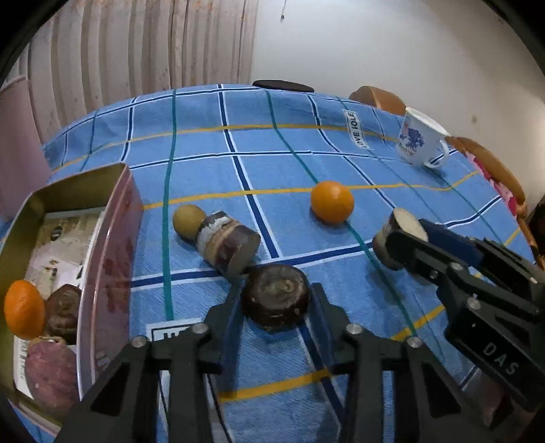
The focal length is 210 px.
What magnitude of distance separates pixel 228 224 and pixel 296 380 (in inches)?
3.88

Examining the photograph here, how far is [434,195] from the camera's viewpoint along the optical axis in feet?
0.841

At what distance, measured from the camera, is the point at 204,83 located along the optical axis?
1.340m

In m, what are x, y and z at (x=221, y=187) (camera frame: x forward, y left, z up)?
(0.192, 0.050, 0.045)

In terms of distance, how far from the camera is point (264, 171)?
218mm

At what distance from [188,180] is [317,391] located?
20.7cm

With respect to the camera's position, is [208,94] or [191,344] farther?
[208,94]

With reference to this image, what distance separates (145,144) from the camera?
0.238 metres

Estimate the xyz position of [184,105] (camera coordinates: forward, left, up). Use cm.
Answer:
(26.1, 14.1, 20.3)

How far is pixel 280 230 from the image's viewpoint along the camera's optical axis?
16.6 cm

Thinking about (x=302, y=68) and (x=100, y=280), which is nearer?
(x=100, y=280)

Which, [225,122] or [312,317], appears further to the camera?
[225,122]

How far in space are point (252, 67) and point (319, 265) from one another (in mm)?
2639

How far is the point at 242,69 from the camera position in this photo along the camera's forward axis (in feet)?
5.622

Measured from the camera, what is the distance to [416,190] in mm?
249

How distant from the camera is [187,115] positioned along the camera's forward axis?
0.265m

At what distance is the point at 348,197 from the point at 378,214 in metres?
0.055

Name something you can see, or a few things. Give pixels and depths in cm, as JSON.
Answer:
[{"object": "pink tin", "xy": [108, 258], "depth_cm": 9.3}, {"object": "yellow-green round fruit", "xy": [188, 220], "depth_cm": 13.7}, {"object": "orange", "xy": [332, 201], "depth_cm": 16.3}]
